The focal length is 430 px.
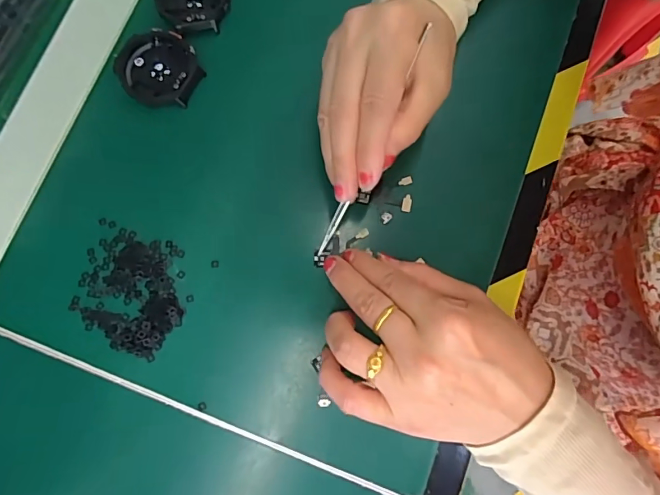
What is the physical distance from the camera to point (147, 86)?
277mm

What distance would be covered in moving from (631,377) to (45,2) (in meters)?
0.525

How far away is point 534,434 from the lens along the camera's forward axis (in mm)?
209

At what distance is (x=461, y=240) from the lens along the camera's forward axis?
0.267m

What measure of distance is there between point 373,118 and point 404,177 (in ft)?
0.223

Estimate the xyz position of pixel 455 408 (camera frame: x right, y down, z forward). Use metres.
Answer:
(0.059, 0.076, 0.208)

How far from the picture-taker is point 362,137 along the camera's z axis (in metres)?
0.217

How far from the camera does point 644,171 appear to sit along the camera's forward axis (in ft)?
1.208

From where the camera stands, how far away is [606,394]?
391mm

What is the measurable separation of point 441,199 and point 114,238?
8.07 inches

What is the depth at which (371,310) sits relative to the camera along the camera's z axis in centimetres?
22.2

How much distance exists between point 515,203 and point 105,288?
0.258 m

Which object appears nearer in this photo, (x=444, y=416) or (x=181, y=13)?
(x=444, y=416)

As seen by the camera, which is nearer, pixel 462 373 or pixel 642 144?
pixel 462 373

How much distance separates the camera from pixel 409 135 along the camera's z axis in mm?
229

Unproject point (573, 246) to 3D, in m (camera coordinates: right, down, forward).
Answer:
(0.222, -0.001, 0.399)

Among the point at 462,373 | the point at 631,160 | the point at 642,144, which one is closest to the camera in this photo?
the point at 462,373

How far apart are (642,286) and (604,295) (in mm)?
135

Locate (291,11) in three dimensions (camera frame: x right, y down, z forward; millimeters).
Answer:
(-39, -241, 428)

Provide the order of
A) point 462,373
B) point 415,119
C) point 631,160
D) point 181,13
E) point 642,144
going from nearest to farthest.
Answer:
point 462,373 < point 415,119 < point 181,13 < point 631,160 < point 642,144

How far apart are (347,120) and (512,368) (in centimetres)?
14.5

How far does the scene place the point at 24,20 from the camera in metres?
0.278

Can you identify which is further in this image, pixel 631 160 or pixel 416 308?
pixel 631 160
